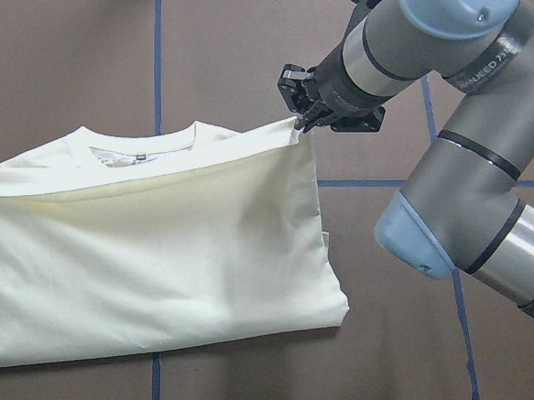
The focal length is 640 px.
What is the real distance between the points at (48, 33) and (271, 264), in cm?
50.2
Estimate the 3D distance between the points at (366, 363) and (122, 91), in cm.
51.8
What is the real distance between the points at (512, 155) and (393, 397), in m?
0.381
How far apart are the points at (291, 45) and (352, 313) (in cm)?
43.0
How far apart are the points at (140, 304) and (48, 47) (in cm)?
44.2
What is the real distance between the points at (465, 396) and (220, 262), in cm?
34.8
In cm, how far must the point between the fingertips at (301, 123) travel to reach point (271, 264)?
18.2
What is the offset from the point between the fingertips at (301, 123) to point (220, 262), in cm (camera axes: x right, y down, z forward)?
-9.7, 17.3, 5.2
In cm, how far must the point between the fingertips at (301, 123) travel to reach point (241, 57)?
23.8
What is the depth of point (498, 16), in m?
0.468
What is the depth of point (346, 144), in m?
0.928
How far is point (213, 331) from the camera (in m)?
0.800
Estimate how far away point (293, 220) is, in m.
0.851
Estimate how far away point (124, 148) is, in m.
0.912
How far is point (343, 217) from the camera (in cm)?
88.6
